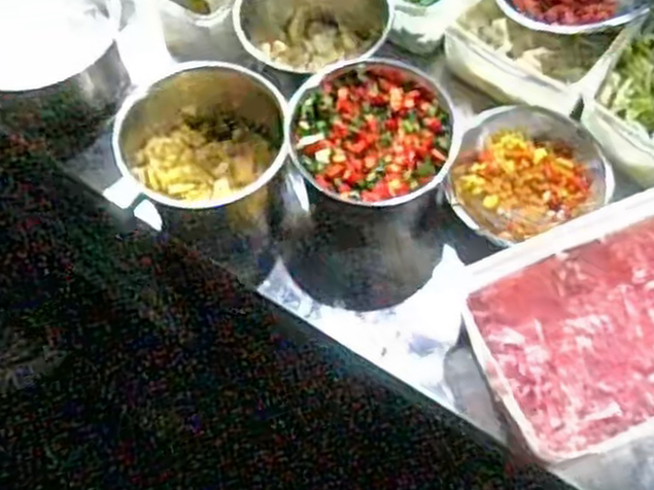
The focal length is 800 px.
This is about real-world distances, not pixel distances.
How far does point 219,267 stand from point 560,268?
0.332m

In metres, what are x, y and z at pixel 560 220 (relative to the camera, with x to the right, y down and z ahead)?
(0.238, -0.025, 0.797)

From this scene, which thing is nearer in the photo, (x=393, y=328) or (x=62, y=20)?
(x=393, y=328)

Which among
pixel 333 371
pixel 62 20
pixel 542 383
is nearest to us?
pixel 542 383

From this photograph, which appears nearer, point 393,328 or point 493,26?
point 393,328

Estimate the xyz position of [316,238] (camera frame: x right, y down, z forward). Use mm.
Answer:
(-10, -7, 808)

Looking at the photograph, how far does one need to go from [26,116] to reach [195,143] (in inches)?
6.70

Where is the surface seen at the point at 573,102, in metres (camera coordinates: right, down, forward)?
(0.255, -0.148, 0.810)

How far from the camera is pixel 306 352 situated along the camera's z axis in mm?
778

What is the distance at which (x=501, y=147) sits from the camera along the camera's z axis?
82.9 cm

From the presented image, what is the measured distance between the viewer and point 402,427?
750mm

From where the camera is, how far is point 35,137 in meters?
0.826

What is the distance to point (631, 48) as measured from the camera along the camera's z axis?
830 millimetres

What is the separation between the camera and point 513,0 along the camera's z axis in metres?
0.860

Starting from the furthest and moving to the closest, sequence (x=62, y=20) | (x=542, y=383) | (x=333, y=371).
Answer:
(x=62, y=20), (x=333, y=371), (x=542, y=383)

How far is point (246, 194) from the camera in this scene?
79.2cm

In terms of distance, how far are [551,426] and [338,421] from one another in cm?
20.3

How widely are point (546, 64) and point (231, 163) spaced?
0.351 m

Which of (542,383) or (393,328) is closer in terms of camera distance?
(542,383)

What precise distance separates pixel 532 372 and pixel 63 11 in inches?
24.16

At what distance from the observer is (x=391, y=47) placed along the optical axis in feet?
2.932

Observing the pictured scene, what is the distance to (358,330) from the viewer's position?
778 millimetres

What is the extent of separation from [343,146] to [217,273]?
0.177 meters
